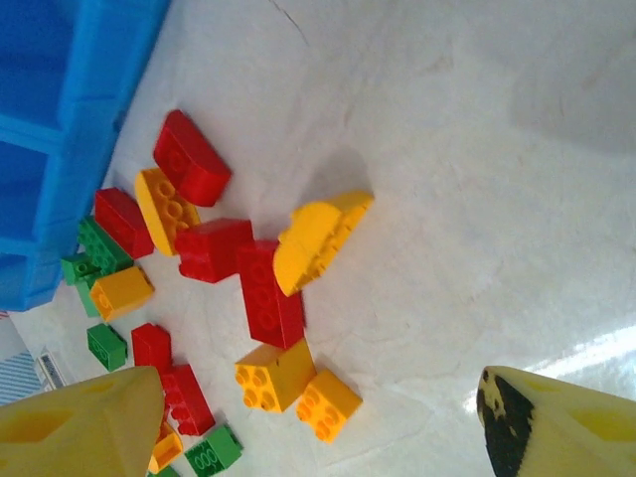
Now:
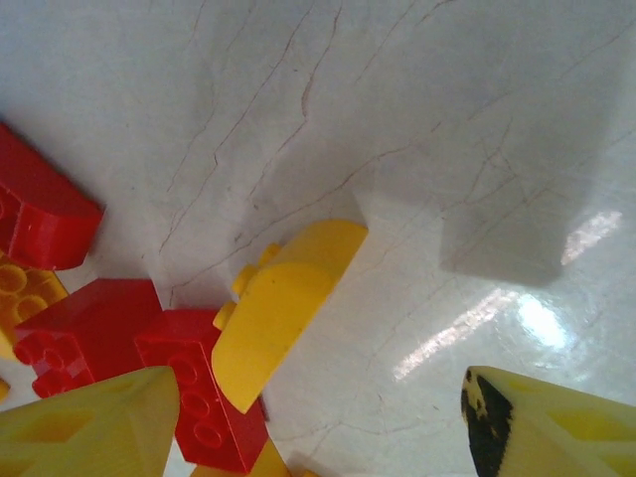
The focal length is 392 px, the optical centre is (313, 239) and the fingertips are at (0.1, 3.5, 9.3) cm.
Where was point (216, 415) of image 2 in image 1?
[273, 307]
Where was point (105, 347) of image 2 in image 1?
[219, 251]
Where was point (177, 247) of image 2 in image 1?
[268, 201]
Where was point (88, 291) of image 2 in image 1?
[214, 222]
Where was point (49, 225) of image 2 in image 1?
[201, 177]
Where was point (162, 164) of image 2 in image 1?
[268, 149]
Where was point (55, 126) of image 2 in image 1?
[215, 122]
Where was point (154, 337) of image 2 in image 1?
[247, 249]
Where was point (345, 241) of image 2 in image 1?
[357, 200]
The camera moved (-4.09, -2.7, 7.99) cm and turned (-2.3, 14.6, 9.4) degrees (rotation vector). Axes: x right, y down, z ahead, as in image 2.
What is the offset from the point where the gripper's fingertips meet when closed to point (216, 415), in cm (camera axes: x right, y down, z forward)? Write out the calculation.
Same point in image 1: (273, 307)
Lens distortion: small
Without the rotation = (273, 307) rotated by (2.3, -14.6, -9.4) degrees = (179, 309)
Shift in y = 309 − 415 = -106 px
Pixels from centre = 309 − 239 = 70 px
Depth = (focal length × move down − pixels from centre × move ahead) / shift = (392 × (-2.7) − 70 × 7.99) / (-106) = (-1058.4 − 559.3) / (-106) = -1617.7 / (-106) = 15.3 cm
Right of the camera = (x − centre x) × depth / focal length = (216 − 313) × 15.3 / 392 = -3.8 cm
Down from the camera = (y − centre y) × depth / focal length = (415 − 239) × 15.3 / 392 = 6.9 cm
From the fingertips = (right, down, depth) − fingertips = (-3.8, 6.9, 15.3) − (0.1, 3.5, 9.3) = (-3.9, 3.4, 6.0) cm
Is that point where the fingertips would close? no
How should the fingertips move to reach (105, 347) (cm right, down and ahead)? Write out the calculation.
Same point in image 1: (219, 251)
Lens distortion: small
Without the rotation = (219, 251) rotated by (2.3, -14.6, -9.4) degrees = (107, 261)
Shift in y = 261 − 347 = -86 px
Pixels from centre = 261 − 239 = 22 px
Depth = (focal length × move down − pixels from centre × move ahead) / shift = (392 × (-2.7) − 22 × 7.99) / (-86) = (-1058.4 − 175.78) / (-86) = -1234.18 / (-86) = 14.4 cm
Right of the camera = (x − centre x) × depth / focal length = (105 − 313) × 14.4 / 392 = -7.6 cm
Down from the camera = (y − centre y) × depth / focal length = (347 − 239) × 14.4 / 392 = 4.0 cm
From the fingertips = (right, down, depth) − fingertips = (-7.6, 4.0, 14.4) − (0.1, 3.5, 9.3) = (-7.7, 0.5, 5.1) cm
Is that point where the fingertips would close? no
